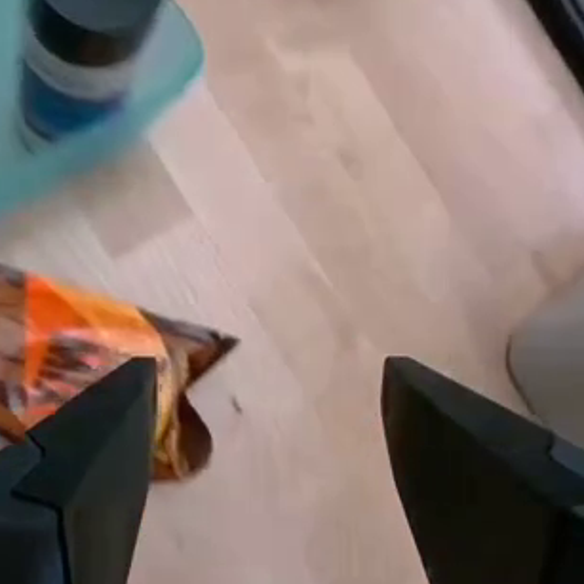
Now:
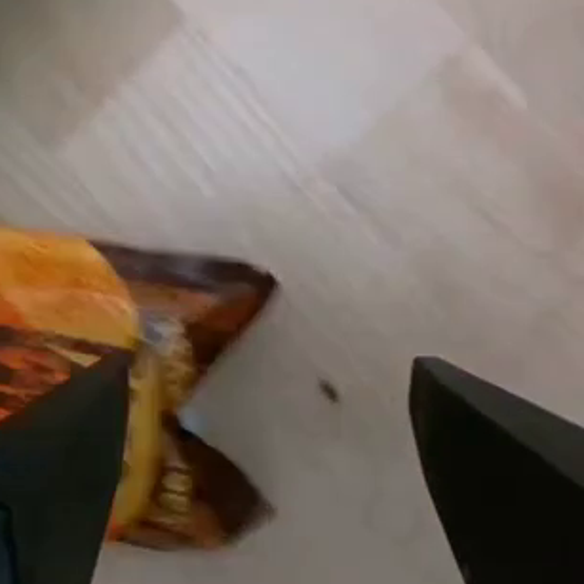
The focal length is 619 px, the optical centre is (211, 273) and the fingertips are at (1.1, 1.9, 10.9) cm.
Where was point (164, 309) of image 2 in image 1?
[177, 346]
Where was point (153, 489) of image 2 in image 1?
[163, 435]
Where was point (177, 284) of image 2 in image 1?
[184, 335]
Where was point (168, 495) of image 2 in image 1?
[168, 440]
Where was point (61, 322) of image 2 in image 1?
[122, 345]
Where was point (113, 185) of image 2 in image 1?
[144, 283]
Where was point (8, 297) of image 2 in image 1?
[89, 327]
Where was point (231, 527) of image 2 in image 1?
[192, 466]
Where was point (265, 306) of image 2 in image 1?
[224, 354]
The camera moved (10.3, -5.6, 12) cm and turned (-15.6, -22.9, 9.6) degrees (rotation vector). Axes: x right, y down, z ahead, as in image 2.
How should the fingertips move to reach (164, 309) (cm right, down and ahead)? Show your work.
In image 1: (177, 346)
Lens distortion: small
Corrected for the turn = (177, 346) rotated by (15.6, 22.9, -9.6) degrees = (433, 157)
Disparity in x = 433 - 164 = 269 px
Pixels from centre = 433 - 211 = 222 px
Depth = (focal length · move right - pixels from centre · move ahead) / disparity = (619 · 10.3 - 222 · 12) / 269 = (6375.7 - 2664) / 269 = 3711.7 / 269 = 13.8 cm
Right of the camera = (x - centre x) · depth / focal length = (164 - 211) · 13.8 / 619 = -1.0 cm
Down from the camera = (y - centre y) · depth / focal length = (309 - 273) · 13.8 / 619 = 0.8 cm
From the fingertips = (right, down, depth) - fingertips = (-1.0, 0.8, 13.8) - (1.1, 1.9, 10.9) = (-2.1, -1.1, 2.9) cm
Would closing now pinch that exact spot? no
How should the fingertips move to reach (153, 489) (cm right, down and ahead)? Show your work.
In image 1: (163, 435)
Lens distortion: small
Corrected for the turn = (163, 435) rotated by (15.6, 22.9, -9.6) degrees = (430, 250)
Disparity in x = 430 - 153 = 277 px
Pixels from centre = 430 - 211 = 219 px
Depth = (focal length · move right - pixels from centre · move ahead) / disparity = (619 · 10.3 - 219 · 12) / 277 = (6375.7 - 2628) / 277 = 3747.7 / 277 = 13.5 cm
Right of the camera = (x - centre x) · depth / focal length = (153 - 211) · 13.5 / 619 = -1.3 cm
Down from the camera = (y - centre y) · depth / focal length = (489 - 273) · 13.5 / 619 = 4.7 cm
From the fingertips = (right, down, depth) - fingertips = (-1.3, 4.7, 13.5) - (1.1, 1.9, 10.9) = (-2.4, 2.8, 2.6) cm
Would closing now pinch that exact spot? no
